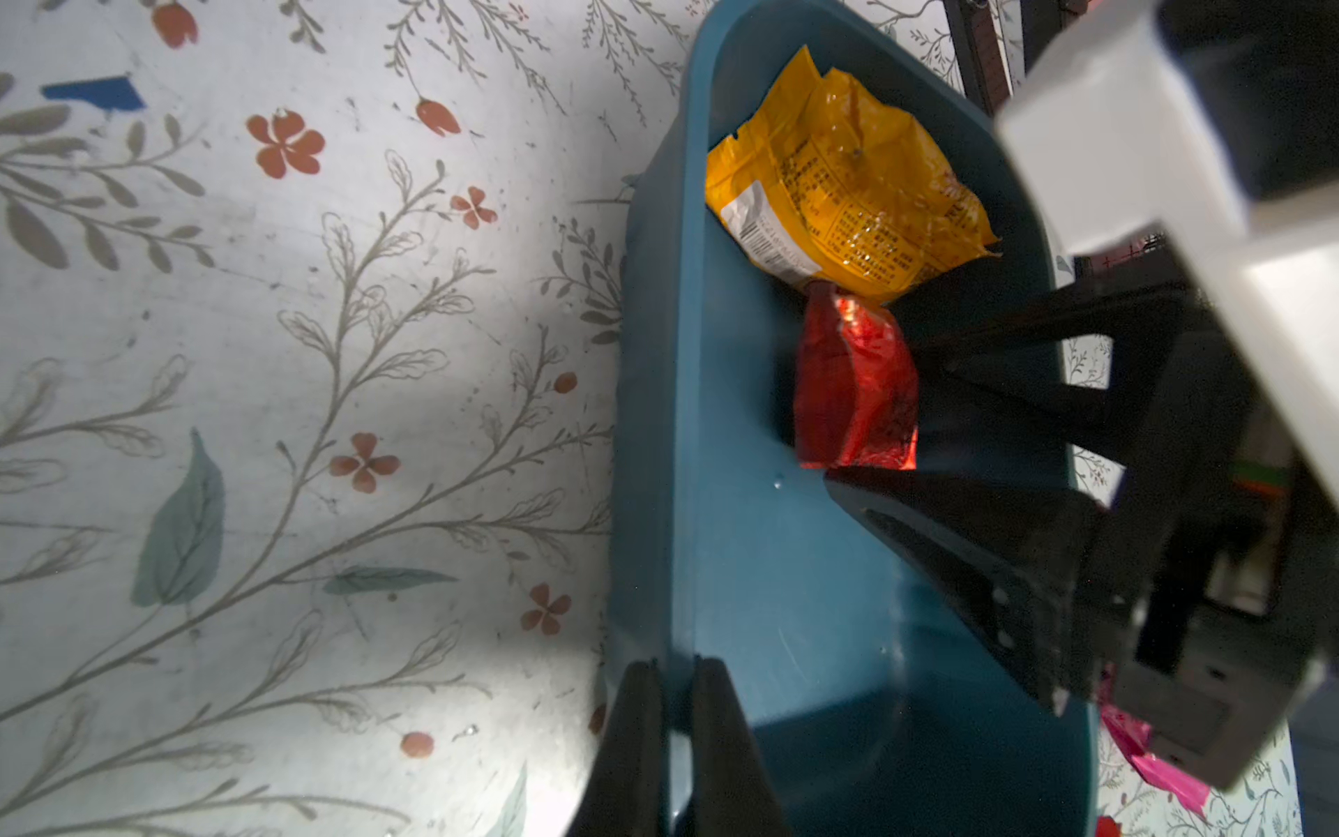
> Answer with the object that is smaller in real life, the red bag seen at (858, 385) or the orange-yellow bag seen at (839, 199).
Options: the orange-yellow bag | the red bag
the red bag
> Tell me the move, in the camera's own directions (left/right, up/down, forward/back), that brings the red bag seen at (858, 385) to where the orange-yellow bag seen at (839, 199) is.
Options: 0.2 inches to the left, 2.2 inches up and 0.1 inches forward | 0.2 inches to the left, 2.2 inches down and 0.1 inches forward
0.2 inches to the left, 2.2 inches up and 0.1 inches forward
